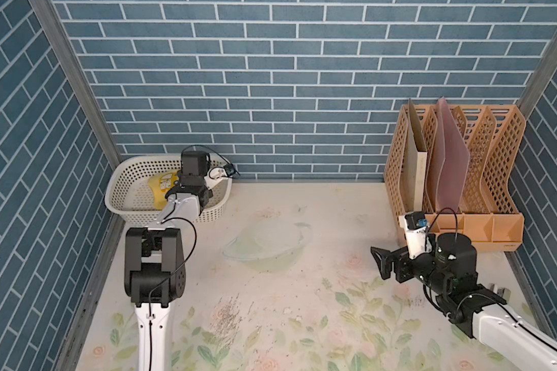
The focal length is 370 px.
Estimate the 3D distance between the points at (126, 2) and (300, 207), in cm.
68.5
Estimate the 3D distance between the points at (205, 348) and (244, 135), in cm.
61.2
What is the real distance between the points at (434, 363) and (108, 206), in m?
0.940
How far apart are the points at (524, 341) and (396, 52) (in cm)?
71.5
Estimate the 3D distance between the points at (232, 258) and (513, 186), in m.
0.857
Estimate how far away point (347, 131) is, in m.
1.116
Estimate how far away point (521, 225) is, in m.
1.030
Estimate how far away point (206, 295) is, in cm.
97.7
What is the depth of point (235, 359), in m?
0.868
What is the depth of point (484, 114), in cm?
106.0
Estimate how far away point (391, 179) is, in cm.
118.5
